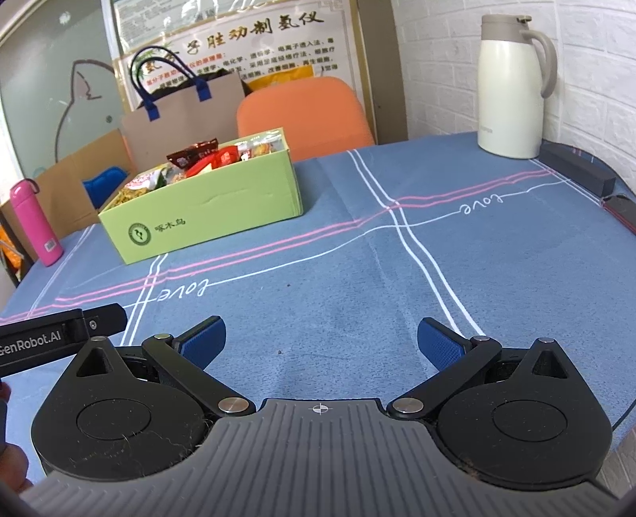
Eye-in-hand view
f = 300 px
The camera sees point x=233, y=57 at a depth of 34.9 inches.
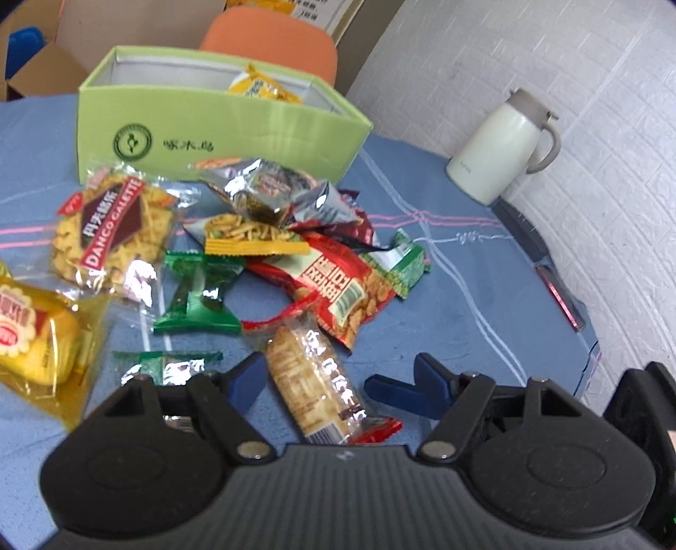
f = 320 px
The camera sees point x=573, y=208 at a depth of 20.7 inches.
